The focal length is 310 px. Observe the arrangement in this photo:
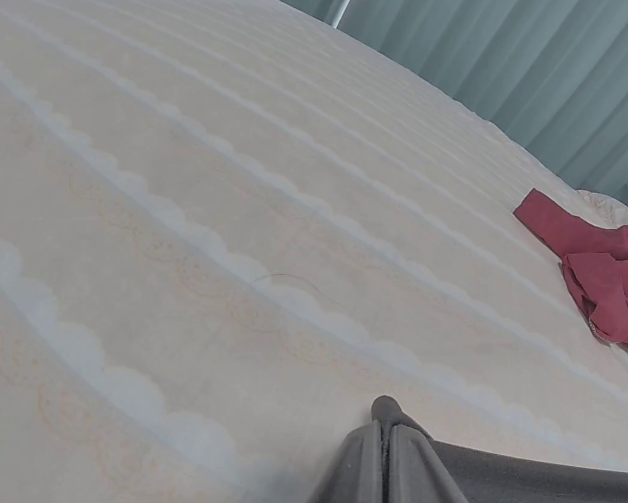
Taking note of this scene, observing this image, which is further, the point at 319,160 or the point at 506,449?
the point at 319,160

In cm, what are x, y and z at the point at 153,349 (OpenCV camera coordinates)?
(-6.3, 3.6, 11.3)

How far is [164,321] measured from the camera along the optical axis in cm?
12.3

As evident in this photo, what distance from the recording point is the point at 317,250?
183 mm

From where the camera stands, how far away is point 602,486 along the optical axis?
0.092 metres

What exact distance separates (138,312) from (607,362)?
1.246 ft

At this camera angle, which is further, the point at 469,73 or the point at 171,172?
the point at 469,73

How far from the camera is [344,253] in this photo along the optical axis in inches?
7.40

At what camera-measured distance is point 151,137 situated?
0.658 ft

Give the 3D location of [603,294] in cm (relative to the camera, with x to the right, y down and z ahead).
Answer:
(30.4, 4.3, 23.9)

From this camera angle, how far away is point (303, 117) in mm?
309

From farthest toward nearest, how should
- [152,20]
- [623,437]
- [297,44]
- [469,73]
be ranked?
[469,73] > [297,44] > [152,20] > [623,437]

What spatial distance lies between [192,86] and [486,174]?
16.92 inches

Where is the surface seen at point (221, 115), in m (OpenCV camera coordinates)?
(-0.080, -0.111, 0.252)

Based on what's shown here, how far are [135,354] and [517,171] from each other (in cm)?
73.3

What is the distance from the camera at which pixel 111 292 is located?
12.2 cm

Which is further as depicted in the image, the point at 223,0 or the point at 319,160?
the point at 223,0

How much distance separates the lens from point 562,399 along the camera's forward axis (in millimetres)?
159

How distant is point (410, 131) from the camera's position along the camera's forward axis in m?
0.429

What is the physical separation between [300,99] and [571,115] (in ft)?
4.613

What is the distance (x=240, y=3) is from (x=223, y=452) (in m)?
0.993

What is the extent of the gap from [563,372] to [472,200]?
0.719 feet

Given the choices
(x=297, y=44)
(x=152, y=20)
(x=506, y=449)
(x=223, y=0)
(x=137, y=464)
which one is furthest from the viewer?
(x=223, y=0)
